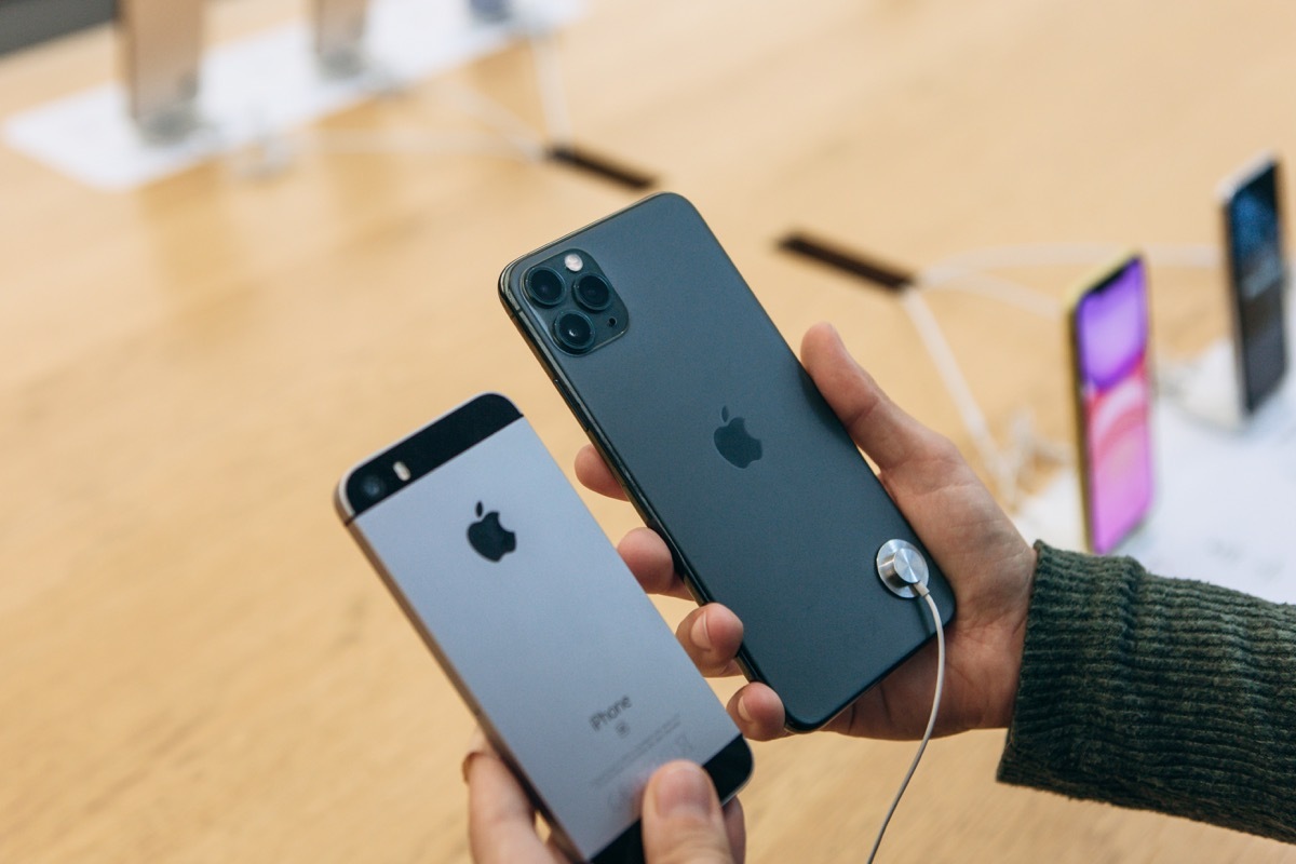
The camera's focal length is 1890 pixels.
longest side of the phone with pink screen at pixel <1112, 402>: 15 centimetres
